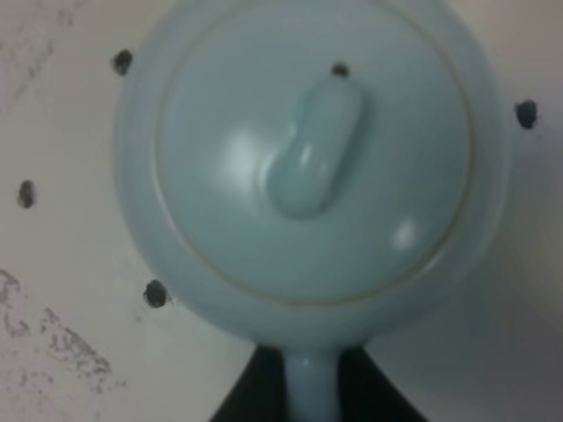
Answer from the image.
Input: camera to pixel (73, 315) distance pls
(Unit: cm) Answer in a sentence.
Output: Its depth is about 21.9 centimeters.
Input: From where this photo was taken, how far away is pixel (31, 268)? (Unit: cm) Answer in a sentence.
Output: It's roughly 22.2 centimeters from the lens.
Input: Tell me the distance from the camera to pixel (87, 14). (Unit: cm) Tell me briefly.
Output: Approximately 22.6 centimeters.
